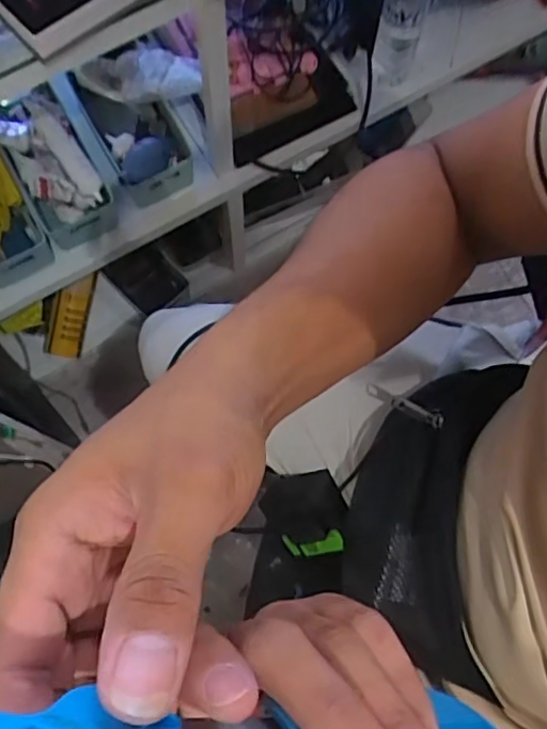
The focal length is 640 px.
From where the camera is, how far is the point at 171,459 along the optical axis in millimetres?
187

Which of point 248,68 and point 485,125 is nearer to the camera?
point 485,125

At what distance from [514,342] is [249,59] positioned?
61.8 centimetres

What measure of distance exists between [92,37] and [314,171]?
1.766ft

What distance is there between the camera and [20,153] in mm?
859

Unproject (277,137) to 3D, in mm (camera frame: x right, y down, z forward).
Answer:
(5, -325, 936)

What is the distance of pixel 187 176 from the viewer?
0.91m

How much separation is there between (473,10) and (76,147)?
613mm

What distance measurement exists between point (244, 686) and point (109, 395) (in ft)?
3.51

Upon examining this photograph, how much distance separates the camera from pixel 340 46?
98.2cm

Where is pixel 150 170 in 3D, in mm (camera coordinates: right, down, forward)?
(-166, -259, 865)

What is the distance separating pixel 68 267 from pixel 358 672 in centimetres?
79.3

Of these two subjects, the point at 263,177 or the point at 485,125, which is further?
the point at 263,177

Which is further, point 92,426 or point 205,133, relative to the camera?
point 92,426

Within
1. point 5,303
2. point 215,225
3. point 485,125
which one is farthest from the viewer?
point 215,225

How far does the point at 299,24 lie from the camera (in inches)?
35.69

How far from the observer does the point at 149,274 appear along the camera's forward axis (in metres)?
1.14

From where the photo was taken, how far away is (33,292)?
0.89 m

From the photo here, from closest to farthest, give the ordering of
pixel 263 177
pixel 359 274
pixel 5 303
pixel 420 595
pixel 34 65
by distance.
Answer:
pixel 359 274 < pixel 420 595 < pixel 34 65 < pixel 5 303 < pixel 263 177

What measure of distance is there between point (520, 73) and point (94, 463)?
130.6 centimetres

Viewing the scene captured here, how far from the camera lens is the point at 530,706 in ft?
1.27

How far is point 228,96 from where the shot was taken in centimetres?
93.9

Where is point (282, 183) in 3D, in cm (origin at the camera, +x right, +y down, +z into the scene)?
(1.5, -30.8, 110.9)
